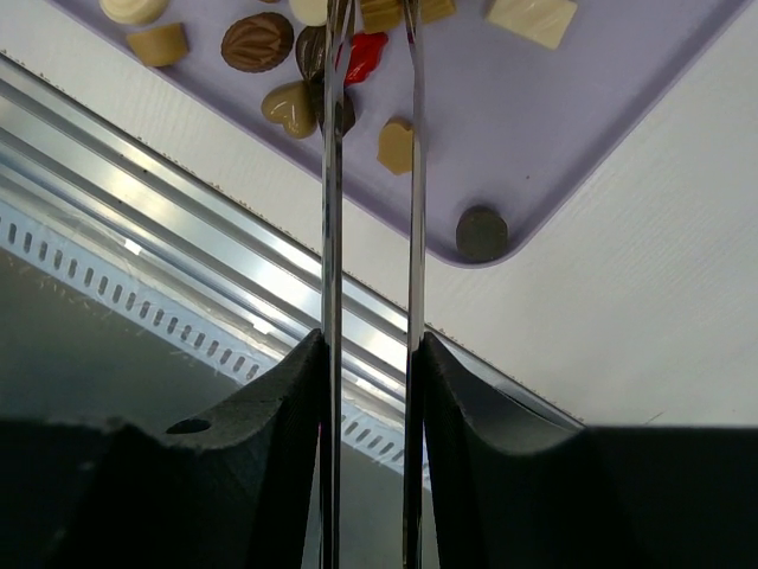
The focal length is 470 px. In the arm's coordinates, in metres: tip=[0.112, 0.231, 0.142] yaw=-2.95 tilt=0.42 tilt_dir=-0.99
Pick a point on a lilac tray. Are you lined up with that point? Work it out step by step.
Lilac tray: pixel (525, 117)
Spot straight below the gripper: (414, 210)
Gap right in the picture ~ 0.053 m
Gap up in the picture ~ 0.052 m
Picture right, in the arm's axes = (cos(yaw), sin(yaw)) = (cos(-2.95), sin(-2.95)) = (-0.982, -0.190)
Picture up, in the arm's axes = (-sin(yaw), cos(yaw)) = (0.190, -0.982)
Move = gap right * picture right + gap up * picture up = 0.053 * (-0.982, -0.190) + 0.052 * (0.190, -0.982) = (-0.042, -0.061) m
Goal = tip + move = (0.112, 0.231) + (-0.042, -0.061) = (0.070, 0.170) m
Length of the move = sqrt((-0.042)**2 + (-0.061)**2) = 0.074 m
Lined up (within 0.02 m)? 0.074 >= 0.02, so no
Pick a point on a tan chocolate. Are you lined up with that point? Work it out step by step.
Tan chocolate: pixel (159, 46)
Spot straight below the gripper: (414, 210)
Gap right in the picture ~ -0.125 m
Gap up in the picture ~ 0.082 m
Picture right, in the arm's axes = (cos(yaw), sin(yaw)) = (cos(-2.95), sin(-2.95)) = (-0.982, -0.190)
Picture up, in the arm's axes = (-sin(yaw), cos(yaw)) = (0.190, -0.982)
Move = gap right * picture right + gap up * picture up = -0.125 * (-0.982, -0.190) + 0.082 * (0.190, -0.982) = (0.138, -0.057) m
Goal = tip + move = (0.112, 0.231) + (0.138, -0.057) = (0.250, 0.174) m
Length of the move = sqrt(0.138**2 + (-0.057)**2) = 0.149 m
Lined up (within 0.02 m)? 0.149 >= 0.02, so no
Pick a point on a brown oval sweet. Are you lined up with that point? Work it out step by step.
Brown oval sweet: pixel (256, 44)
Spot straight below the gripper: (414, 210)
Gap right in the picture ~ -0.077 m
Gap up in the picture ~ 0.083 m
Picture right, in the arm's axes = (cos(yaw), sin(yaw)) = (cos(-2.95), sin(-2.95)) = (-0.982, -0.190)
Picture up, in the arm's axes = (-sin(yaw), cos(yaw)) = (0.190, -0.982)
Move = gap right * picture right + gap up * picture up = -0.077 * (-0.982, -0.190) + 0.083 * (0.190, -0.982) = (0.091, -0.067) m
Goal = tip + move = (0.112, 0.231) + (0.091, -0.067) = (0.203, 0.164) m
Length of the move = sqrt(0.091**2 + (-0.067)**2) = 0.113 m
Lined up (within 0.02 m)? 0.113 >= 0.02, so no
